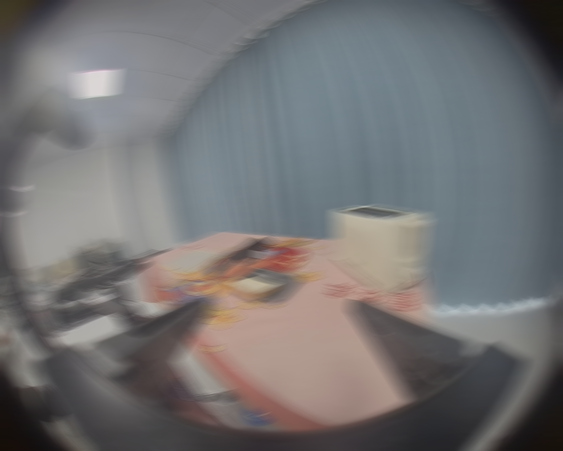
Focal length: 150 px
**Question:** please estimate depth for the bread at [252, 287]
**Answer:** Roughly 35 centimeters

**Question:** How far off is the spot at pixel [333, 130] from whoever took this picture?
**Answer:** Roughly 93 centimeters

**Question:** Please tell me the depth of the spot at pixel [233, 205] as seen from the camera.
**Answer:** Roughly 179 centimeters

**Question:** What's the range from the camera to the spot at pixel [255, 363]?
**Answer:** Roughly 18 centimeters

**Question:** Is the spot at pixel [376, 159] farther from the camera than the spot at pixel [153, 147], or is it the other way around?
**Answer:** The spot at pixel [153, 147]

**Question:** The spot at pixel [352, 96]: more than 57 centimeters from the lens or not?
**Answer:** Yep

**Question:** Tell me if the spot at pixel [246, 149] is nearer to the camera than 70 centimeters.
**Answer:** Nope

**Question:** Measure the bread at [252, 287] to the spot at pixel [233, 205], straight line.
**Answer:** Roughly 157 centimeters

